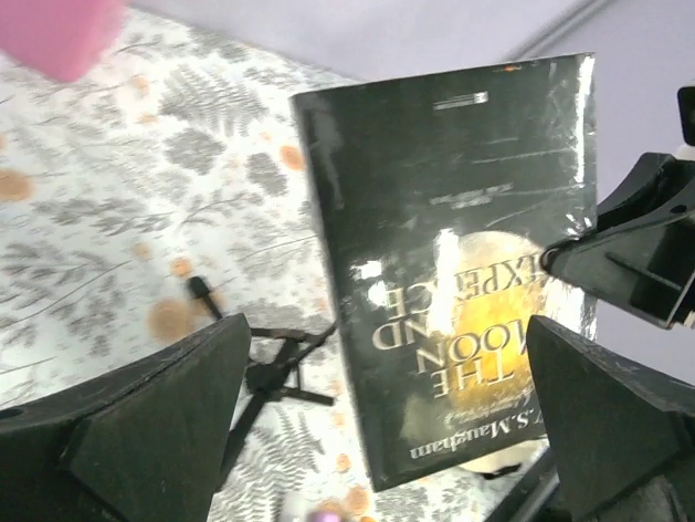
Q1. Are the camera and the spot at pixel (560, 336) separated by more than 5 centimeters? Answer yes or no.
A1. Yes

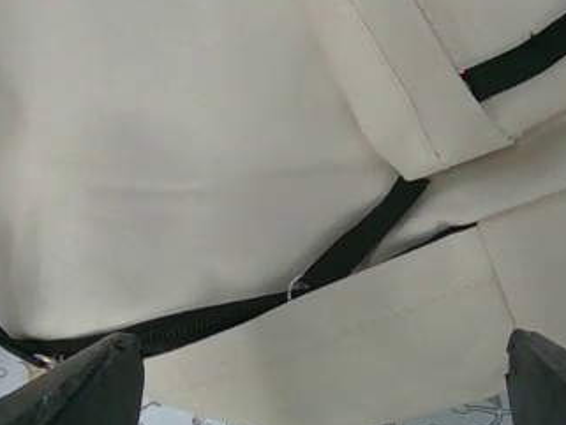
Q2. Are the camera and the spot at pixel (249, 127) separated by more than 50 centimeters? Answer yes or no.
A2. No

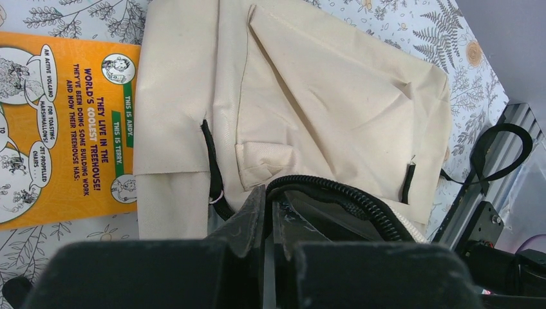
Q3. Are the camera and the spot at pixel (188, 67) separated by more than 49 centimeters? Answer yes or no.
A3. No

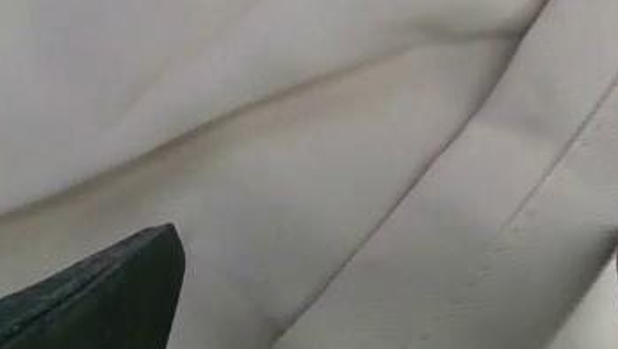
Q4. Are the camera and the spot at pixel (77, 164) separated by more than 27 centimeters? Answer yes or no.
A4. No

